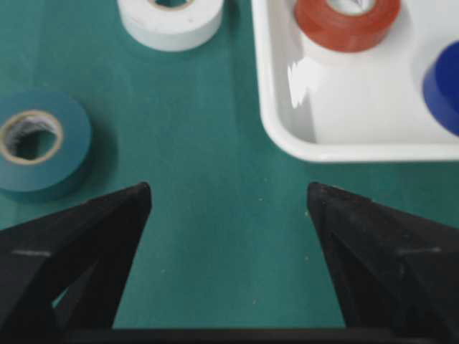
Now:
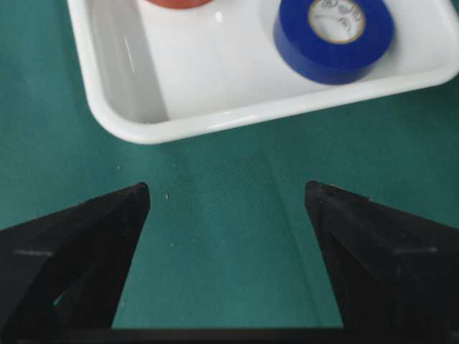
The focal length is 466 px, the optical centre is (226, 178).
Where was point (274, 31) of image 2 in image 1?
[423, 84]
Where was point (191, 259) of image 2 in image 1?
[321, 276]
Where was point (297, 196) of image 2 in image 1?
hidden
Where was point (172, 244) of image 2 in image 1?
[305, 258]
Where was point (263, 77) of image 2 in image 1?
[408, 123]
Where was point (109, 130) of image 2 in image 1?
[276, 143]
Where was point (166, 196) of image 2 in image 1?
[305, 214]
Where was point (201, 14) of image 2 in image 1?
[357, 59]
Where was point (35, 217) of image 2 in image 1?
[188, 208]
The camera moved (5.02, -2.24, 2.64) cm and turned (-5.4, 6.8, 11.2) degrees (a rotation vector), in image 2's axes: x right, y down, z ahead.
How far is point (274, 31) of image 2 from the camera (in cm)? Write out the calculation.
Same point in image 1: (423, 84)
Lens distortion: small
With the camera's turn undone = (423, 84) rotated by (5.4, -6.8, -11.2) degrees = (340, 11)
Disparity in x = 340 - 274 = 66 px
Pixels from centre = 340 - 226 = 114 px
Depth = (focal length * move right - pixels from centre * move ahead) / disparity = (466 * 5.02 - 114 * 2.64) / 66 = (2339.32 - 300.96) / 66 = 2038.36 / 66 = 30.9 cm
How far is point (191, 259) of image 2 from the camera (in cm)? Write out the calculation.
Same point in image 1: (321, 276)
Lens distortion: small
With the camera's turn undone = (321, 276) rotated by (5.4, -6.8, -11.2) degrees = (276, 215)
Disparity in x = 276 - 191 = 85 px
Pixels from centre = 276 - 226 = 50 px
Depth = (focal length * move right - pixels from centre * move ahead) / disparity = (466 * 5.02 - 50 * 2.64) / 85 = (2339.32 - 132) / 85 = 2207.32 / 85 = 26.0 cm
